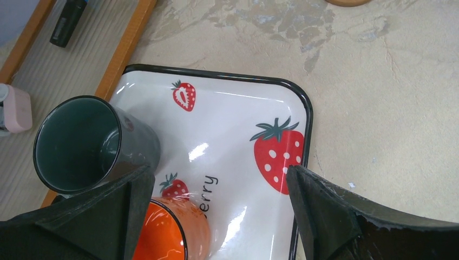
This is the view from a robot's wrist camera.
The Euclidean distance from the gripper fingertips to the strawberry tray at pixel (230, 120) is 14.0 cm.
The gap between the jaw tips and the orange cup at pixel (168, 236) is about 15.7 cm.
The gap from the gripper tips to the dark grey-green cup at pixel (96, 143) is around 20.5 cm.
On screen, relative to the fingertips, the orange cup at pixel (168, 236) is lower.
